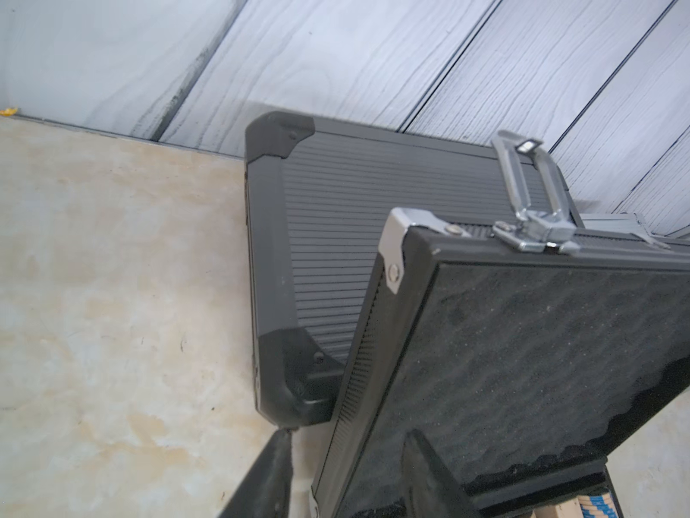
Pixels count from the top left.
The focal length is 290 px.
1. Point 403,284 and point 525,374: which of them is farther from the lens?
Point 525,374, it's more distant.
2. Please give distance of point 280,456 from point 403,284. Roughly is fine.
It comes to 6 cm.
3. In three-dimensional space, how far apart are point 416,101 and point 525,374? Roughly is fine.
Roughly 24 cm in a straight line.
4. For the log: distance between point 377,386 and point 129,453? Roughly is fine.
roughly 19 cm
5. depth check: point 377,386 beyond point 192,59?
No.
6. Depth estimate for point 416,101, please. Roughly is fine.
Estimated at 29 cm.
